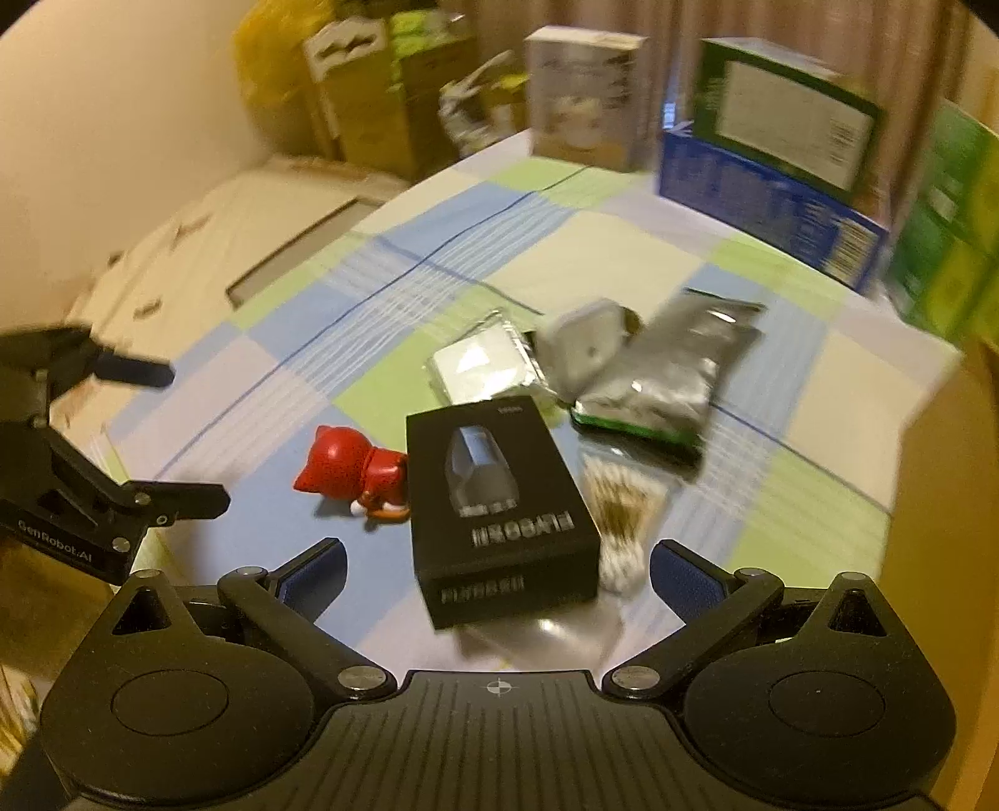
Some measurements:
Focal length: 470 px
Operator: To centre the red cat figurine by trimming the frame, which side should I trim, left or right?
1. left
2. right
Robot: 2. right
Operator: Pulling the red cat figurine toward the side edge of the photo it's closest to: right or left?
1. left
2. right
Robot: 1. left
